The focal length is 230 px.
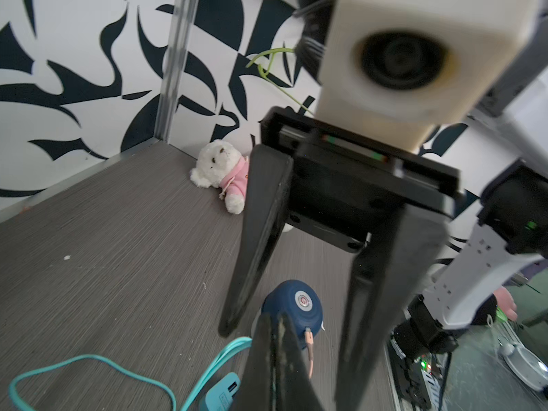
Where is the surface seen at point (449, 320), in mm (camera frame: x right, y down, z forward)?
(310, 189, 418)

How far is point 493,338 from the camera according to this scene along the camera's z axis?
0.74m

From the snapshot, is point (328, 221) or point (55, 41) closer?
point (328, 221)

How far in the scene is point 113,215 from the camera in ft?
1.44

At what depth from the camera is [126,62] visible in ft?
1.60

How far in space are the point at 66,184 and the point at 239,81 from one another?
1.524 feet

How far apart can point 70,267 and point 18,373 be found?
0.424ft

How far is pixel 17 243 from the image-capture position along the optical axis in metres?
0.34

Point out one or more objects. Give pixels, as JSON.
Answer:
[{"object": "pink cable", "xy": [309, 341]}]

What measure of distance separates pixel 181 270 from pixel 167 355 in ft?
0.43

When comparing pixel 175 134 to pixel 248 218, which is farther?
pixel 175 134

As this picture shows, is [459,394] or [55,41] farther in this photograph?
[459,394]

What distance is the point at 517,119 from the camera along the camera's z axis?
0.621ft

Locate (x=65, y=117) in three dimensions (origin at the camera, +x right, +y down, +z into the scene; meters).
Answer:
(-0.385, -0.152, 0.413)

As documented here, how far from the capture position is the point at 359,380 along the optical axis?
0.08 m

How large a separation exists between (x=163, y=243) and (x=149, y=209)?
91 millimetres

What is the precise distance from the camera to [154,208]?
1.635ft

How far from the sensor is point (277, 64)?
58.9 cm
